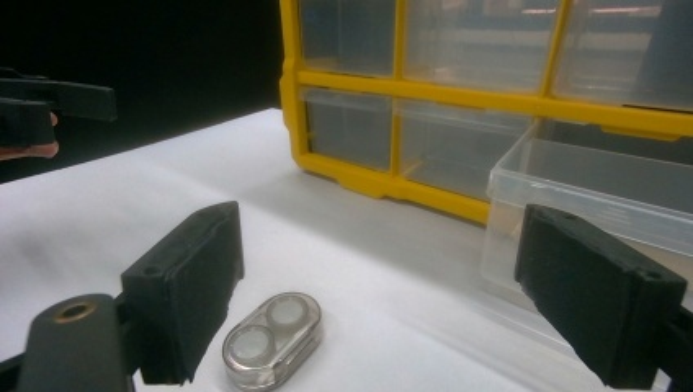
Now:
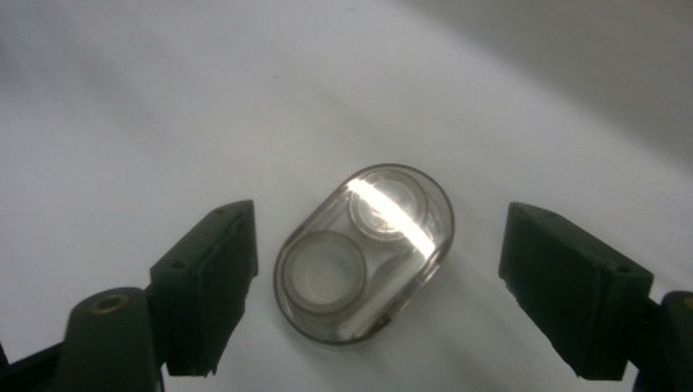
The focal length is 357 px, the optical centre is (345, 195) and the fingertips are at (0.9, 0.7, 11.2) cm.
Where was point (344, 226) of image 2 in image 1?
[264, 322]
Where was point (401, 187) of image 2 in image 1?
[296, 303]
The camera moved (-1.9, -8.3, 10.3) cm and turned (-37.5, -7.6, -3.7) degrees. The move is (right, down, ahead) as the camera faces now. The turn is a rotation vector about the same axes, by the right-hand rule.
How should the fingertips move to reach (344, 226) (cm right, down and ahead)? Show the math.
Same point in image 1: (264, 322)
Lens distortion: small
Without the rotation = (264, 322) rotated by (37.5, 7.6, 3.7) degrees = (314, 75)
Shift in y = 75 - 226 = -151 px
Pixels from centre = 75 - 195 = -120 px
Depth = (focal length * move down - pixels from centre * move ahead) / shift = (357 * (-8.3) - (-120) * 10.3) / (-151) = (-2963.1 - (-1236)) / (-151) = -1727.1 / (-151) = 11.4 cm
Right of the camera = (x - centre x) * depth / focal length = (344 - 345) * 11.4 / 357 = 0.0 cm
Down from the camera = (y - centre y) * depth / focal length = (226 - 195) * 11.4 / 357 = 1.0 cm
From the fingertips = (right, down, depth) - fingertips = (0.0, 1.0, 11.4) - (0.9, 0.7, 11.2) = (-0.9, 0.3, 0.2) cm
Would closing now pinch that exact spot? yes
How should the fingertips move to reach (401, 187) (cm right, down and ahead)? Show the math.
Same point in image 1: (296, 303)
Lens distortion: small
Without the rotation = (296, 303) rotated by (37.5, 7.6, 3.7) degrees = (346, 58)
Shift in y = 58 - 187 = -129 px
Pixels from centre = 58 - 195 = -137 px
Depth = (focal length * move down - pixels from centre * move ahead) / shift = (357 * (-8.3) - (-137) * 10.3) / (-129) = (-2963.1 - (-1411.1)) / (-129) = -1552 / (-129) = 12.0 cm
Right of the camera = (x - centre x) * depth / focal length = (401 - 345) * 12.0 / 357 = 1.9 cm
Down from the camera = (y - centre y) * depth / focal length = (187 - 195) * 12.0 / 357 = -0.3 cm
From the fingertips = (right, down, depth) - fingertips = (1.9, -0.3, 12.0) - (0.9, 0.7, 11.2) = (1.0, -1.0, 0.8) cm
Would closing now pinch that exact spot? maybe
